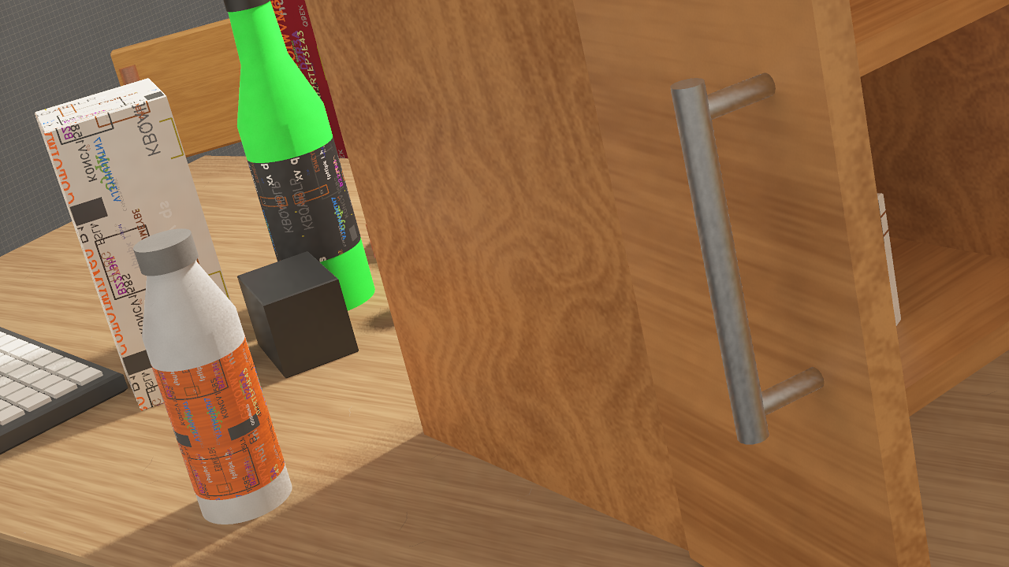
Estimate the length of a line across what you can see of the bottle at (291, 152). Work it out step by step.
Actual size: about 5.8 cm
Edge pixels: (249, 165), (333, 141)
Size in pixels = sqrt((333 - 249)^2 + (165 - 141)^2) = 87 px
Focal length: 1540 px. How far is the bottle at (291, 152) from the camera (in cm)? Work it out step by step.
Depth = focal length * actual size / size in pixels = 1540 * 5.8 / 87 = 102.7 cm
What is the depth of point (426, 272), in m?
0.784
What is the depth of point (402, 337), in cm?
83.4
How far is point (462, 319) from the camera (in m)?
0.773
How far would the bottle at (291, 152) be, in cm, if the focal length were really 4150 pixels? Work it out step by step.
Depth = focal length * actual size / size in pixels = 4150 * 5.8 / 87 = 276.7 cm
